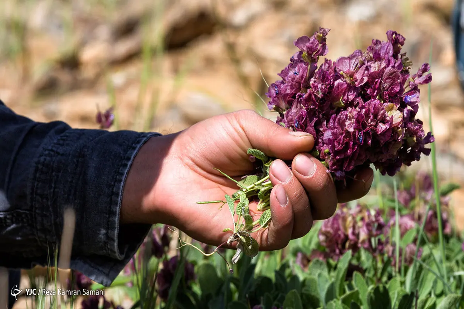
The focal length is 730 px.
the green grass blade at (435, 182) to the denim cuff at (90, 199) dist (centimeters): 25.3
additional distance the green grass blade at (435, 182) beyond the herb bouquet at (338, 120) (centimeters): 8.8
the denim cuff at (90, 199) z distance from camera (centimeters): 50.5
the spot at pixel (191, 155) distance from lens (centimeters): 50.5
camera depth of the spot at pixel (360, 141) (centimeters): 44.3
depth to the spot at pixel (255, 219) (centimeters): 48.4
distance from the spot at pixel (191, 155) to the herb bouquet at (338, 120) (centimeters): 11.1
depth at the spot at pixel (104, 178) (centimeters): 50.4
